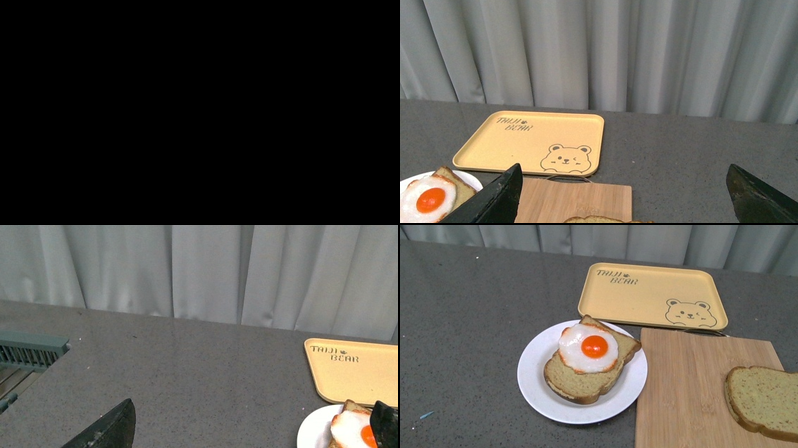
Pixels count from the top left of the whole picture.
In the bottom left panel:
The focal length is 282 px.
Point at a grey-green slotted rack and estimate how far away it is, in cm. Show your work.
Position in the image: (31, 353)
Edge pixels: (31, 369), (35, 333)
Span in pixels = √((35 - 31)² + (369 - 333)²) = 36 px
Actual span ≈ 8.6 cm
Distance from the camera = focal length · actual span / span in pixels = 282 · 8.6 / 36 = 67.4 cm
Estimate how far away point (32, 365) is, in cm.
66.4
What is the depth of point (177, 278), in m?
0.71
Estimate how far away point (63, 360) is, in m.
0.58
